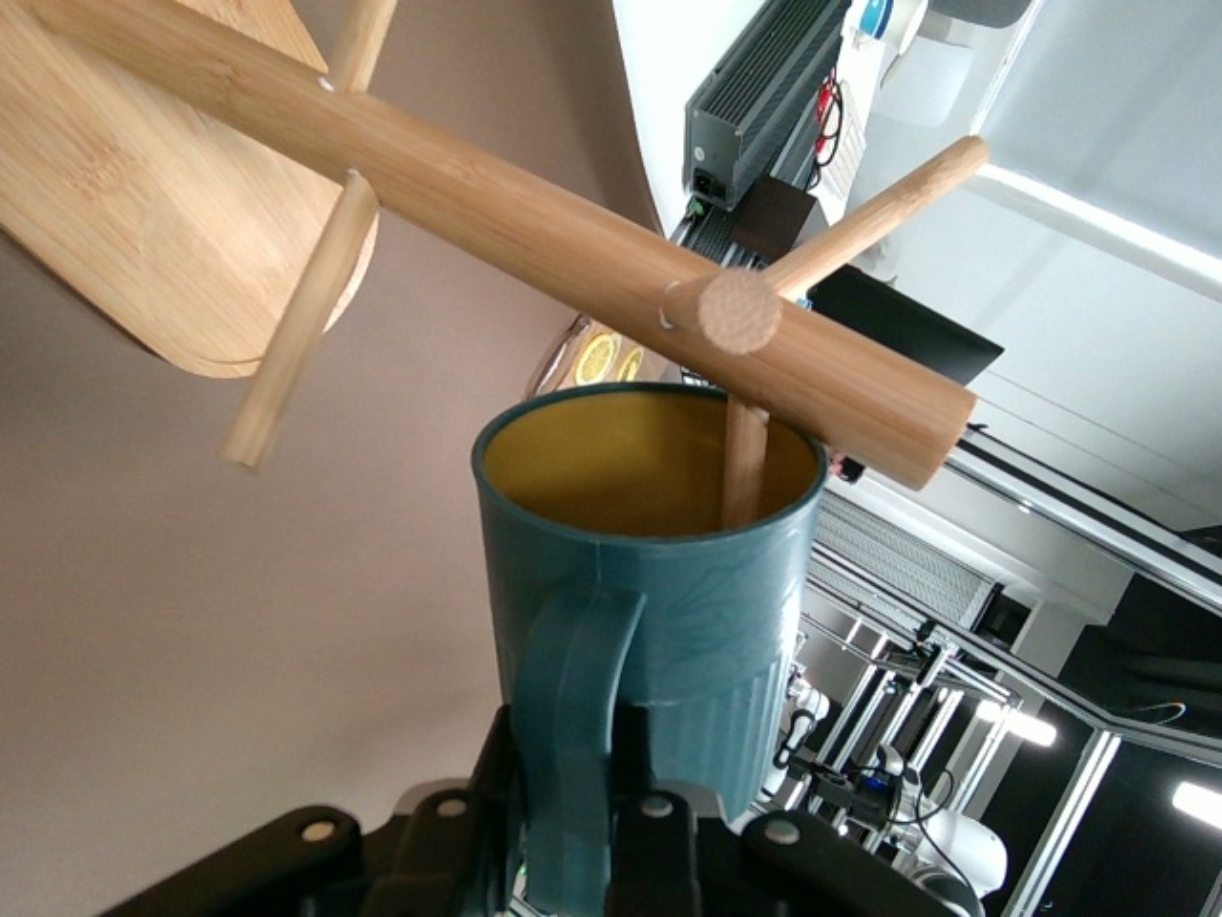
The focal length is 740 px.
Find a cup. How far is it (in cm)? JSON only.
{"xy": [625, 597], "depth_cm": 13.4}
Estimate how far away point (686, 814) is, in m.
0.115
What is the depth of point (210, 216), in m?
0.301
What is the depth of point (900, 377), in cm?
15.1
